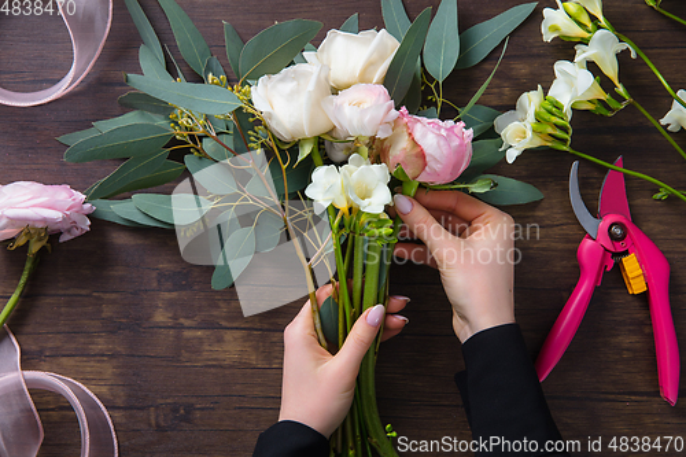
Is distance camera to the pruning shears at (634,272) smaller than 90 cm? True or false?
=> True
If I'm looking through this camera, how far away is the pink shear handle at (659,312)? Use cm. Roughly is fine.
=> 37 cm
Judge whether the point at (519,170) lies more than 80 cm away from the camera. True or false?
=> False
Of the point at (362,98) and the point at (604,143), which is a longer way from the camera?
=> The point at (604,143)
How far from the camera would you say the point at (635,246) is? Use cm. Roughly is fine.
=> 37 cm
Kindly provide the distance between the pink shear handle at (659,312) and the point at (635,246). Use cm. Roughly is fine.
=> 5 cm
